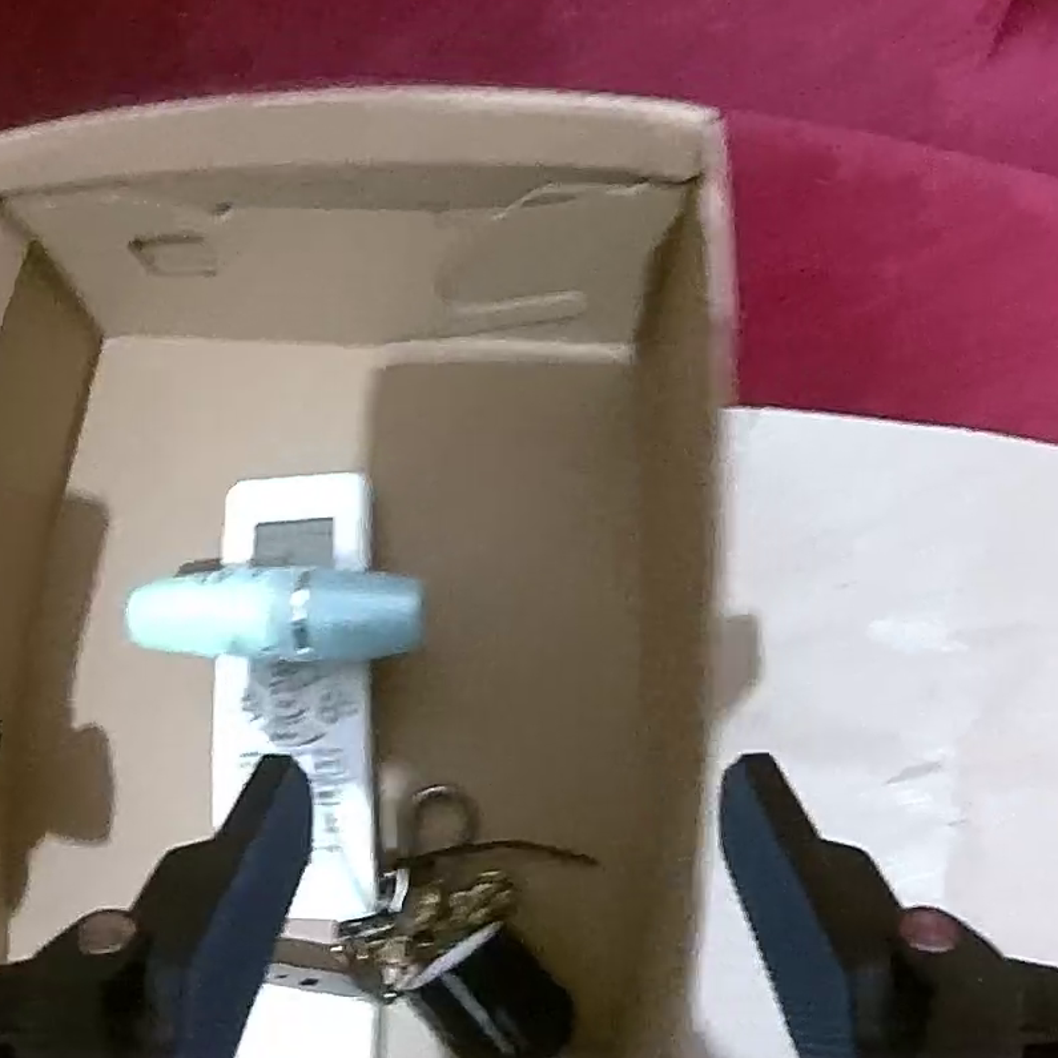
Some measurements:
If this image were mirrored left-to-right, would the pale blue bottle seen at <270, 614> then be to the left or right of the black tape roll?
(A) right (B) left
(A)
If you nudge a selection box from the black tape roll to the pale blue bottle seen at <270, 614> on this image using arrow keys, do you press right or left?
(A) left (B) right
(A)
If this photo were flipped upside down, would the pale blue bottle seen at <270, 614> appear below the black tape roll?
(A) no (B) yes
(B)
